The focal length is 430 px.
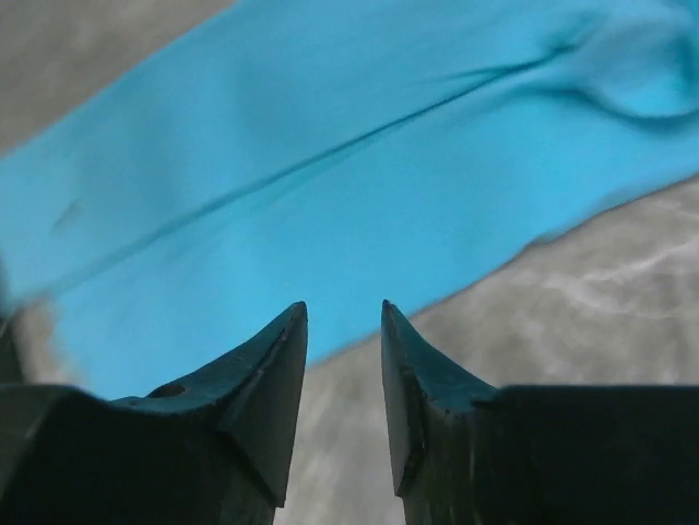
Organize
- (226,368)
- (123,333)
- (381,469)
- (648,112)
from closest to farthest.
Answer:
(226,368) → (648,112) → (381,469) → (123,333)

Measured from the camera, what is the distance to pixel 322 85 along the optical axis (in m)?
0.260

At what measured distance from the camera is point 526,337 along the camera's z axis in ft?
0.826

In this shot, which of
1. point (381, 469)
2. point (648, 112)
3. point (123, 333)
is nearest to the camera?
point (648, 112)

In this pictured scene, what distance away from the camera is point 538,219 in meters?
0.241

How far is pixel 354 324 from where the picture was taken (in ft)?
0.867

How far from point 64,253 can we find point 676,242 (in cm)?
38.6

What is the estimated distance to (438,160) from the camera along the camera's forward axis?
250mm

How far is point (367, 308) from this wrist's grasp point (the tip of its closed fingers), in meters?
0.114

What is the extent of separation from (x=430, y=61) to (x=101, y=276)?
0.840 ft

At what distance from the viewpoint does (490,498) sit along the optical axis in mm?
51

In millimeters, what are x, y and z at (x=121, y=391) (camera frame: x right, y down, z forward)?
(-163, 90, 294)

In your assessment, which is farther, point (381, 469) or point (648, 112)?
point (381, 469)

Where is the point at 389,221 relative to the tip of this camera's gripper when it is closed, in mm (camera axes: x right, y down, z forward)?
(24, -42, 109)

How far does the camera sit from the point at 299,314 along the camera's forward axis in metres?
0.138

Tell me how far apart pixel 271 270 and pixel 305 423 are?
3.96 inches

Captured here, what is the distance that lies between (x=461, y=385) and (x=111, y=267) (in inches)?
11.13

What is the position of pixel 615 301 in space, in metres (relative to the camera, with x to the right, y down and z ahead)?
(0.147, 0.023, 0.243)

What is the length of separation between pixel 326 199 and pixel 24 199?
218 millimetres

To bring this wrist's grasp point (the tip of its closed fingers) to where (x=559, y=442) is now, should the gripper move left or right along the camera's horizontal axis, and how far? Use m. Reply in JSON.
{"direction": "right", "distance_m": 0.021}

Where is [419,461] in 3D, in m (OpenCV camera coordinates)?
(0.012, 0.039, 0.083)

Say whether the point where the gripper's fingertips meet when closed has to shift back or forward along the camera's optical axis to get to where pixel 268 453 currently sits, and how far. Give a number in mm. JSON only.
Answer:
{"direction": "back", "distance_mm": 45}

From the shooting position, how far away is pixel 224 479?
2.88 inches

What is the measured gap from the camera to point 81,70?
11.44 inches

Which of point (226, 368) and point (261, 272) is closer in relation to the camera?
point (226, 368)

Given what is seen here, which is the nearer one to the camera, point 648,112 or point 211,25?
point 648,112

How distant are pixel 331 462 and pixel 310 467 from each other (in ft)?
0.048
